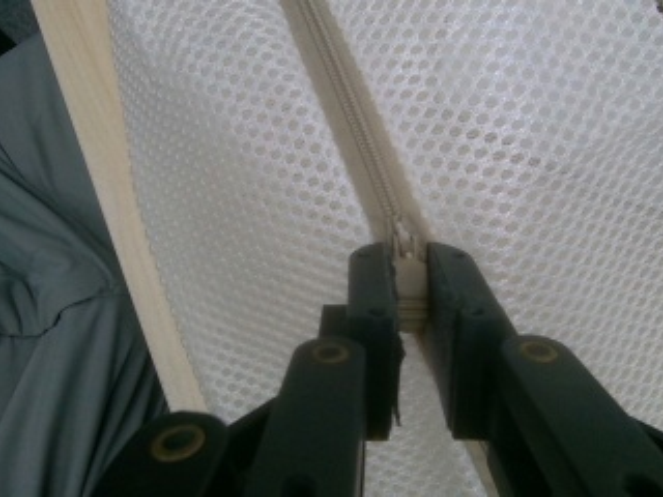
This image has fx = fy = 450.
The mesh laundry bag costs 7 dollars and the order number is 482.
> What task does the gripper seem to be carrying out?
Opening or closing a zipper
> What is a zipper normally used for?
Fastening two fabric edges together
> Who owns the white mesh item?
The photo can't show who owns the white mesh item.
> Is the zipper track @ column 344, row 104 nearer to the camera than the surface at column 197, row 328, or the other way round?
The zipper track @ column 344, row 104
> What depth does the camera see the surface at column 514, row 102 at?
10.5 cm
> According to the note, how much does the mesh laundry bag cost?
7 dollars
> How far do you reckon the zipper track @ column 344, row 104 is from the surface at column 50, row 135?
21.9 cm
> What is the depth value of the surface at column 139, row 290?
17.4 cm
